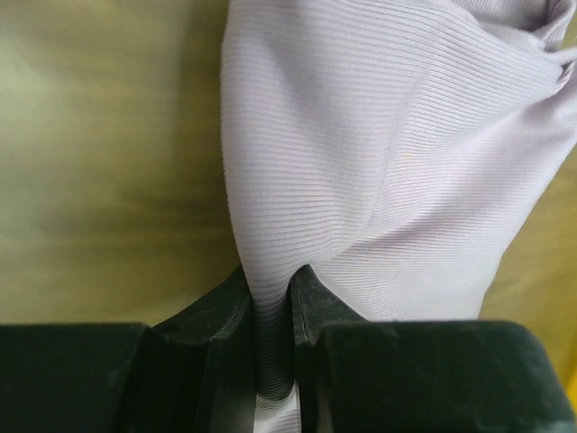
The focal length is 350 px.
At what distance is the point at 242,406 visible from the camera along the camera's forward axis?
85 mm

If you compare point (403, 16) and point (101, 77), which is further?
point (403, 16)

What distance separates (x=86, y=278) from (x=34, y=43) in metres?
0.076

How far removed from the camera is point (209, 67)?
121 millimetres

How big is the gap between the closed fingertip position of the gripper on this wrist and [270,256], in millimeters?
32

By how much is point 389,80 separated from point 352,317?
10.2 centimetres

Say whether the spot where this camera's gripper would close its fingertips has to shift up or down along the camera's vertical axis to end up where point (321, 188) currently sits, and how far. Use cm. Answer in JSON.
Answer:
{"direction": "up", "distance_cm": 2.9}

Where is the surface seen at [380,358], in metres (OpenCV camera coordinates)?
(0.008, 0.012, 0.032)

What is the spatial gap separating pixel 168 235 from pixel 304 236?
0.052 metres

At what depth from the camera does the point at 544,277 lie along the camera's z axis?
27.6 cm

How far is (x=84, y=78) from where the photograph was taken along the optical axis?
0.106 metres

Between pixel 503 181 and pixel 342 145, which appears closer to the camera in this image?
pixel 342 145

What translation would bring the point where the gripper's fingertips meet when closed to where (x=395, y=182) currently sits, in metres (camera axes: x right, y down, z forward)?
(0.056, -0.035, 0.019)

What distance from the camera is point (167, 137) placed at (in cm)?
12.2

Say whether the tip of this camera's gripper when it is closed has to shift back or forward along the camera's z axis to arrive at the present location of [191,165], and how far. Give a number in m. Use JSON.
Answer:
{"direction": "back", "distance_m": 0.020}

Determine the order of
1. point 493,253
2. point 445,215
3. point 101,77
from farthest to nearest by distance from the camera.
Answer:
point 493,253
point 445,215
point 101,77

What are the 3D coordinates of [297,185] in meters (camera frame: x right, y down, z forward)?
(0.002, -0.013, 0.124)

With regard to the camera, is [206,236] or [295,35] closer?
[295,35]

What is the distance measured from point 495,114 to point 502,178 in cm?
4.1

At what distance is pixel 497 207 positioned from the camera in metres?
0.205

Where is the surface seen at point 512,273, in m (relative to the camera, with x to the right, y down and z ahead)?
(0.161, 0.038, 0.253)

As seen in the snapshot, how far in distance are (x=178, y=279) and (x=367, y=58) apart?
114mm

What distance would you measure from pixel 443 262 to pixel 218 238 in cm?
13.1

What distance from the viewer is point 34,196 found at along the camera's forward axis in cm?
11.1

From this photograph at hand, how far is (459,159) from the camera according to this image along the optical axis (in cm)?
19.2

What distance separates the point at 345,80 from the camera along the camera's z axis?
13.1cm

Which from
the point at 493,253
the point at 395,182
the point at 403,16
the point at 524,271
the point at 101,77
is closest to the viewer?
the point at 101,77
